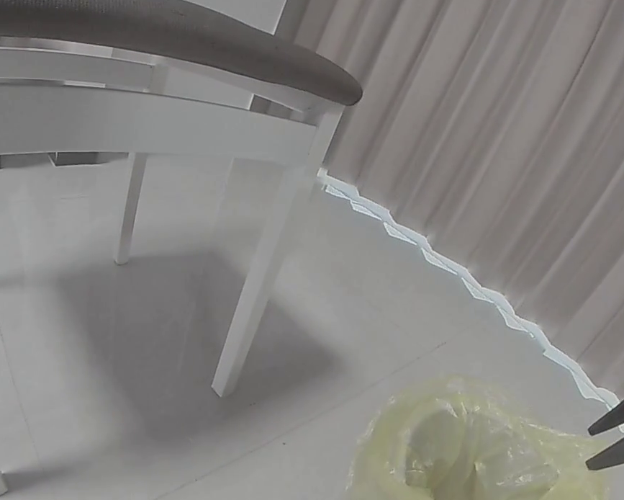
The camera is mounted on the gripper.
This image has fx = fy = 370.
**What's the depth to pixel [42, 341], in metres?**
0.458 m

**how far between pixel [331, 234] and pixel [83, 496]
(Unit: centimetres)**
107.4 cm

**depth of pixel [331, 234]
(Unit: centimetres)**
128.0 cm

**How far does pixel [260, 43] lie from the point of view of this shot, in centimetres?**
24.3 cm

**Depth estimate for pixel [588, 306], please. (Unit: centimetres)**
113.5 cm

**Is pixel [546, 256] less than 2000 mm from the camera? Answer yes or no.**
yes

